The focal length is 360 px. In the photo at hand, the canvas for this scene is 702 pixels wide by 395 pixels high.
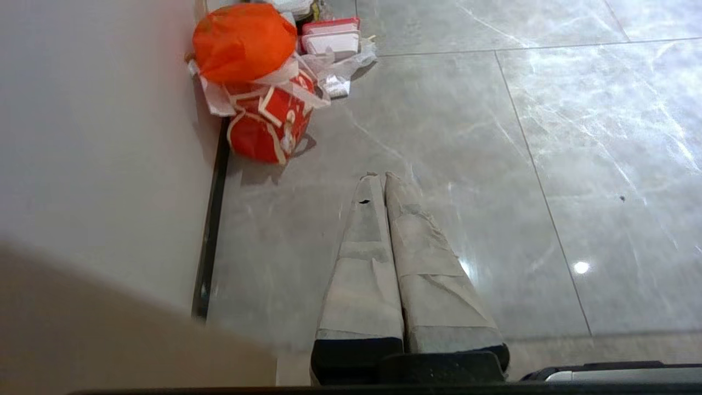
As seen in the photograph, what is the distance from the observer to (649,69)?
3.347 feet

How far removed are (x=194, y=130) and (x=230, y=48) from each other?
20.0 cm

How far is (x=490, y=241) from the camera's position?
0.79 m

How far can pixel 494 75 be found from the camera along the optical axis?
1.03 m

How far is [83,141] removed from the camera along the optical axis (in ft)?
1.40

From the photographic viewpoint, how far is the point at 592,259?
0.76 metres

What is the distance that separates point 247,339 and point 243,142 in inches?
17.92

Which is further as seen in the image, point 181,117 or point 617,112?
point 617,112

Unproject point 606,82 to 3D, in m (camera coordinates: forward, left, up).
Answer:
(1.003, -0.727, 0.348)

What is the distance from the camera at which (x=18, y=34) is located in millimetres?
350

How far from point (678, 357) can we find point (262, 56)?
97.1 centimetres

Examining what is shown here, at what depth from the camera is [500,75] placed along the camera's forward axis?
1029 millimetres

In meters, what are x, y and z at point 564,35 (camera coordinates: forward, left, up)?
(1.106, -0.667, 0.532)

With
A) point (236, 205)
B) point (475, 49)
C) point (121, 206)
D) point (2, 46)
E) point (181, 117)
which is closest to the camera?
point (2, 46)

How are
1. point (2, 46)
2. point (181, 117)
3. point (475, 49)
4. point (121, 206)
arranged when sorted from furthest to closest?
point (475, 49), point (181, 117), point (121, 206), point (2, 46)

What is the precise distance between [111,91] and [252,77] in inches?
10.17

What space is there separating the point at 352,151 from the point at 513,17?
0.75 m

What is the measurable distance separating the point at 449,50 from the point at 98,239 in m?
1.02

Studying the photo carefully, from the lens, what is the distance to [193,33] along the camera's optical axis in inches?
27.79

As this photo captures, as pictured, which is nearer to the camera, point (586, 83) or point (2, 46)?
point (2, 46)

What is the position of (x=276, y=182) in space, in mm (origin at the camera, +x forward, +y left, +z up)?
(879, 188, 52)

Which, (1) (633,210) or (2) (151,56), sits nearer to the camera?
(2) (151,56)

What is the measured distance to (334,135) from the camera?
94.4 centimetres
